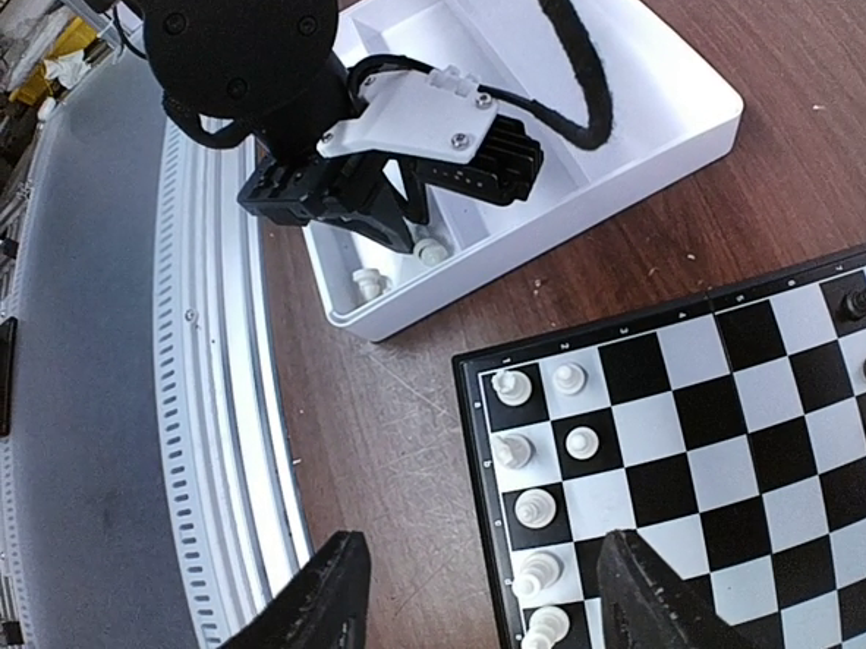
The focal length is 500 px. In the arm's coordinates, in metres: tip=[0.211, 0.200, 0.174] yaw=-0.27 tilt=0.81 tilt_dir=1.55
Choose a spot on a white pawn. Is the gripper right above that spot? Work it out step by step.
White pawn: pixel (548, 626)
Where the gripper would land: (562, 508)
Error right in the picture ≈ -0.007 m
Error up in the picture ≈ -0.059 m
Picture right, in the arm's axes = (cos(yaw), sin(yaw)) = (cos(-0.27), sin(-0.27)) = (0.964, -0.267)
Picture up, in the arm's axes = (-sin(yaw), cos(yaw)) = (0.267, 0.964)
Move = error right × picture right + error up × picture up = -0.007 × (0.964, -0.267) + (-0.059) × (0.267, 0.964) = (-0.023, -0.055) m
New position = tip + move = (0.211, 0.200) + (-0.023, -0.055) = (0.188, 0.145) m
Distance to move = √((-0.023)² + (-0.055)²) = 0.060 m
Lined up (within 0.02 m)? 0.060 ≥ 0.02, so no
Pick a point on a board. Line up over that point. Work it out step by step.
Board: pixel (730, 403)
Where the gripper would land: (562, 508)
Error right in the picture ≈ 0.087 m
Error up in the picture ≈ 0.045 m
Picture right, in the arm's axes = (cos(yaw), sin(yaw)) = (cos(-0.27), sin(-0.27)) = (0.964, -0.267)
Picture up, in the arm's axes = (-sin(yaw), cos(yaw)) = (0.267, 0.964)
Move = error right × picture right + error up × picture up = 0.087 × (0.964, -0.267) + 0.045 × (0.267, 0.964) = (0.096, 0.020) m
New position = tip + move = (0.211, 0.200) + (0.096, 0.020) = (0.307, 0.220) m
Distance to move = √(0.096² + 0.020²) = 0.098 m
Lined up before moving (within 0.02 m)? 0.098 ≥ 0.02, so no
